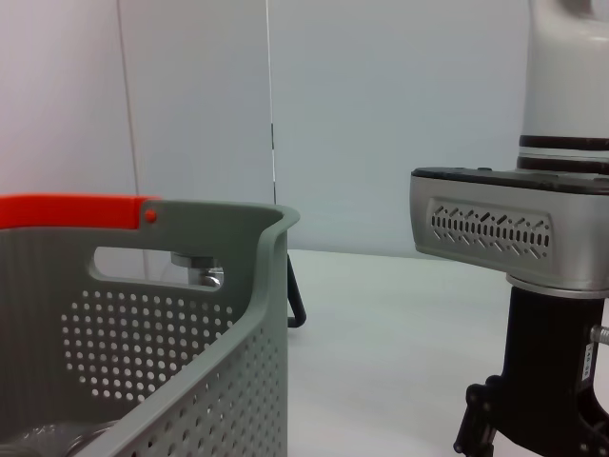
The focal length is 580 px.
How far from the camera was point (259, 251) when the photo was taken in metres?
0.29

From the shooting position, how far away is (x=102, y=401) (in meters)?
0.45

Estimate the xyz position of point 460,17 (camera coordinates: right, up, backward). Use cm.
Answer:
(22.6, 30.0, -81.5)

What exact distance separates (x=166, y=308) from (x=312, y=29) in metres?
0.61

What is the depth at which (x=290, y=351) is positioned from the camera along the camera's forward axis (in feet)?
1.94

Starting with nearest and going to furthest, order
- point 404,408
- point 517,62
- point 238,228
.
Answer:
point 238,228
point 404,408
point 517,62

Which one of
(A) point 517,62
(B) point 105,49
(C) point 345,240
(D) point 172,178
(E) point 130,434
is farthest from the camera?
(C) point 345,240

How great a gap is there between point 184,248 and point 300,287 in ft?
1.30

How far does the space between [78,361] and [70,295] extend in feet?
0.17

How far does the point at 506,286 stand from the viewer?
76.4cm

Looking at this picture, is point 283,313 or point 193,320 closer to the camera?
point 283,313

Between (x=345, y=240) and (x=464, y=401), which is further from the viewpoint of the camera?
(x=345, y=240)

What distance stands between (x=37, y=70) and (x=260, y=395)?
1.127ft

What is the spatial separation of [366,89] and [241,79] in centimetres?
21.2

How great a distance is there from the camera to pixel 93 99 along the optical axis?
21.65 inches

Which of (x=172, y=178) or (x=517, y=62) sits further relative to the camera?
(x=517, y=62)

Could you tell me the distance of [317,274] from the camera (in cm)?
83.4

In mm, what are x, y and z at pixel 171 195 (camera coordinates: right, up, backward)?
(-149, 44, -685)

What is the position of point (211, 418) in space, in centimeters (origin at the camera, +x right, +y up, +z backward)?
(-3.8, -8.1, -25.5)

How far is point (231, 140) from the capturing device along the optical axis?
38.90 inches

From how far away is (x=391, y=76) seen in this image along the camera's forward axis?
0.87 meters

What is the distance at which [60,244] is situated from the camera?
0.43 meters

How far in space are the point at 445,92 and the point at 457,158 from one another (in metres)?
0.10
